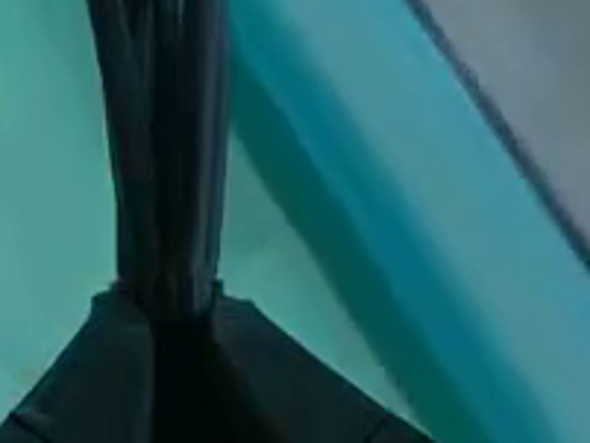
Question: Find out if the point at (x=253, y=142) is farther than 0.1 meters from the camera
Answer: yep

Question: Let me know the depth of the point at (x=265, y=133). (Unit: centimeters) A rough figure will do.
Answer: I'd say 25 centimeters.

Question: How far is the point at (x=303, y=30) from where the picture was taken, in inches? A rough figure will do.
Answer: 9 inches.

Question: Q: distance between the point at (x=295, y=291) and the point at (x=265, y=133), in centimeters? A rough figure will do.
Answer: It comes to 4 centimeters.

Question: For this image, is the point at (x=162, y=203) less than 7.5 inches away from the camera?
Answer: yep

